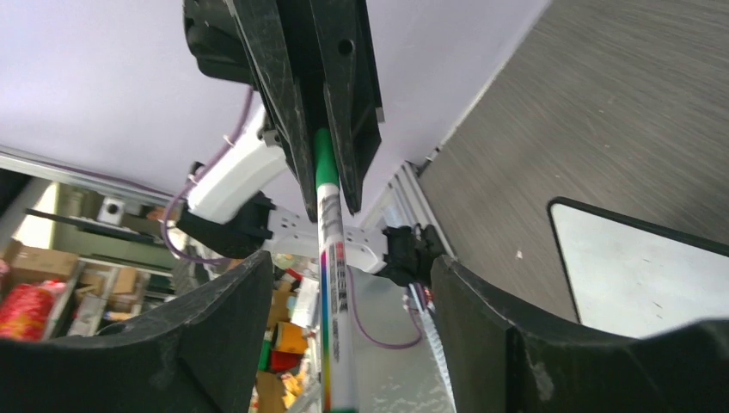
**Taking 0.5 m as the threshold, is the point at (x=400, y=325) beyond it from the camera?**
yes

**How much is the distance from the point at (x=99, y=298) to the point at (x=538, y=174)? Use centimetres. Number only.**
404.3

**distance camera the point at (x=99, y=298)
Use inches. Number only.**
135.4

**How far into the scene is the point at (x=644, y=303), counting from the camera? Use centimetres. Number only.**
30.0

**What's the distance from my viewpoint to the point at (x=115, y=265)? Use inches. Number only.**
142.7

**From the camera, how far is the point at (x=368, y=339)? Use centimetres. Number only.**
84.0

